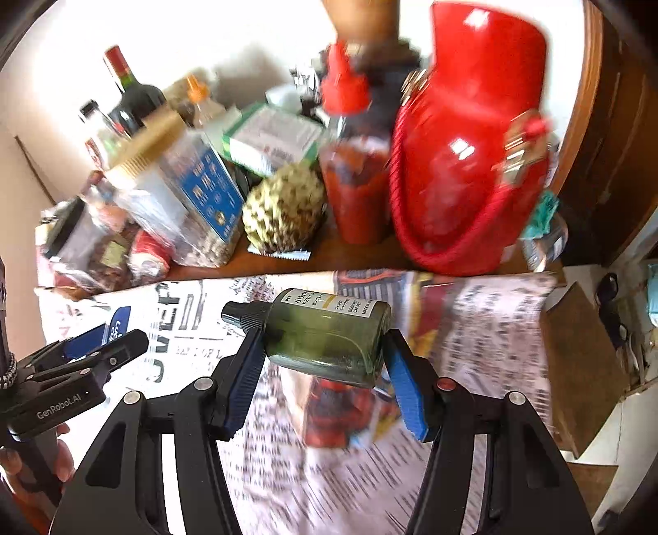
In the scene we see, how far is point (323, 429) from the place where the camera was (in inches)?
6.99

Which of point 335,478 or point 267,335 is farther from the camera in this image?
point 335,478

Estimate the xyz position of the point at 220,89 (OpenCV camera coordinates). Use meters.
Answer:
(-0.197, -0.354, 0.366)

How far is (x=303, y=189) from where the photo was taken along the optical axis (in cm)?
25.7

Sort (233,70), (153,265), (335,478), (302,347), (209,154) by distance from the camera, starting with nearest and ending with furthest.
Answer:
1. (302,347)
2. (335,478)
3. (209,154)
4. (153,265)
5. (233,70)

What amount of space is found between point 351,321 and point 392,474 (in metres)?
0.15

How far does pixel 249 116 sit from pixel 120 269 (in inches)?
11.20

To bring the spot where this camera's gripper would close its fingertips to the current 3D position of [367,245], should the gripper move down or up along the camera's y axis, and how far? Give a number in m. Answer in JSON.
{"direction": "up", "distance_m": 0.064}

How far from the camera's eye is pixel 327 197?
0.903 ft

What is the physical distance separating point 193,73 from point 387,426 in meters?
0.60

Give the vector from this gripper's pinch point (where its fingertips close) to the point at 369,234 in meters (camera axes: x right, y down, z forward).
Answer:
(0.046, -0.074, 0.113)

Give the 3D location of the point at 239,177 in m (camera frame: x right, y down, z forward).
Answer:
(-0.103, -0.118, 0.287)

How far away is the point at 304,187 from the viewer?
10.13 inches

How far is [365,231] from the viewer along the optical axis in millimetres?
240

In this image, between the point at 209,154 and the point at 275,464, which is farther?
the point at 209,154

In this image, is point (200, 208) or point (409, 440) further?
point (200, 208)

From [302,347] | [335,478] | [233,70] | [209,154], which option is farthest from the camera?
[233,70]

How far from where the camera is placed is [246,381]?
0.08 m

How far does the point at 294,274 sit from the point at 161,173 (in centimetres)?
16.6

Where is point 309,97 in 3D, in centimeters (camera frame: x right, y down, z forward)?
(-2.1, -29.2, 35.0)

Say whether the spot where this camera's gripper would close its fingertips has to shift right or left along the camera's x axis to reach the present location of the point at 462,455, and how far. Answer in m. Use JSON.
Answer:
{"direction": "right", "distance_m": 0.033}

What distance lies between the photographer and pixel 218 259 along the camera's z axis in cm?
27.5

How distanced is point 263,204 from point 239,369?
7.69 inches

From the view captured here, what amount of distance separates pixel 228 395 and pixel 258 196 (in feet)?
0.71

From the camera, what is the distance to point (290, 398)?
19.6cm

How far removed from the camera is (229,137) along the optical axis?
260 mm

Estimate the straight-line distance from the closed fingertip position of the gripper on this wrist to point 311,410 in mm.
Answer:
97
